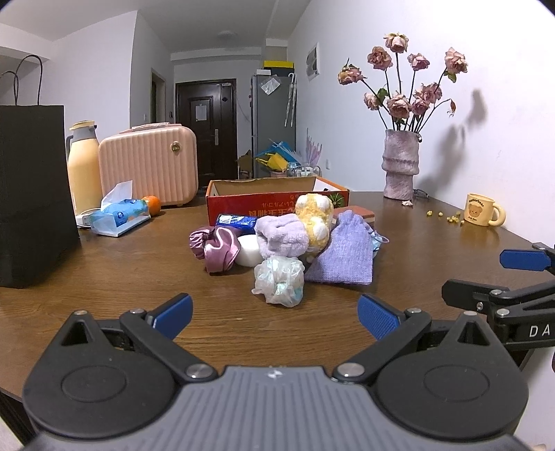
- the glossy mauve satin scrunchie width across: 0.067 m
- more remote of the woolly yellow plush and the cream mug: the cream mug
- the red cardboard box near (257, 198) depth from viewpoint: 0.552 m
